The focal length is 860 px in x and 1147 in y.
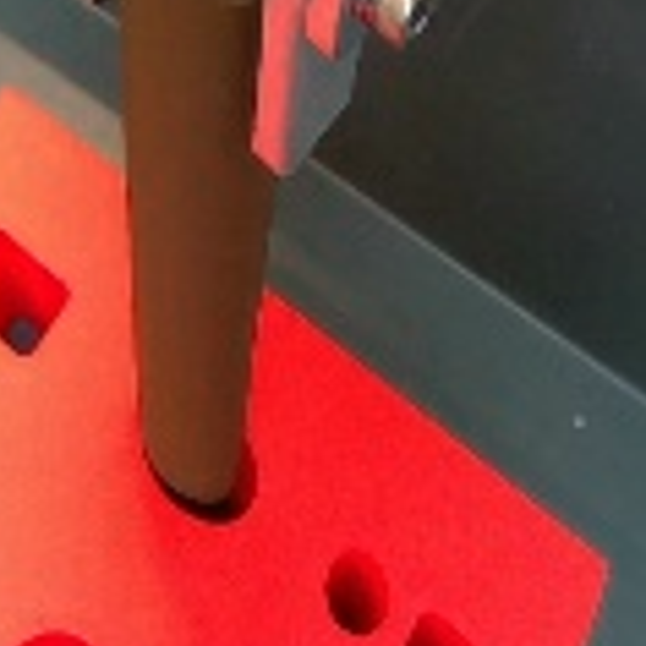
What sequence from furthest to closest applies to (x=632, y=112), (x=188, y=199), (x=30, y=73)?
(x=30, y=73) > (x=632, y=112) > (x=188, y=199)

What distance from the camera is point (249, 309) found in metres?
0.193

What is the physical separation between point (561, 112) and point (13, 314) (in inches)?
7.92

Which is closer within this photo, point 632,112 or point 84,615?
point 84,615

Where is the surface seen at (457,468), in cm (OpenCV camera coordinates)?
(3.8, 3.1, 26.7)

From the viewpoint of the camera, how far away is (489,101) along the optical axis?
0.315 meters

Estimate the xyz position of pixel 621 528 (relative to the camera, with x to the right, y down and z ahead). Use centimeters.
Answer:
(10.0, 5.1, 32.2)

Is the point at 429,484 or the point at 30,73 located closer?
the point at 429,484

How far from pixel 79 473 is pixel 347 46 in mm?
161

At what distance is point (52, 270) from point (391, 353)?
13.0 centimetres

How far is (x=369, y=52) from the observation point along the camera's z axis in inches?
12.86

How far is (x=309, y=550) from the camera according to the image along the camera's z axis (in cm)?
25.1

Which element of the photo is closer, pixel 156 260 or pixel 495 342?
pixel 156 260

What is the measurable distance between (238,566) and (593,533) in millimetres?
136

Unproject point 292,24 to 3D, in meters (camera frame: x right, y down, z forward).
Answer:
(-0.004, -0.031, 0.118)

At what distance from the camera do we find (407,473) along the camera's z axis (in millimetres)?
265

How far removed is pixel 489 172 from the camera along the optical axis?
1.076ft

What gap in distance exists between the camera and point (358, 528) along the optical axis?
25.6 centimetres

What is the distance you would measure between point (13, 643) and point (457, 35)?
0.686 ft

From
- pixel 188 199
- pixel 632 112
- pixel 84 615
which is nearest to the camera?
pixel 188 199

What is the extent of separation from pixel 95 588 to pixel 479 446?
14.8 cm

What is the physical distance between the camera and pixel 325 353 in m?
0.275

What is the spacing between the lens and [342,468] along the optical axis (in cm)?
26.2
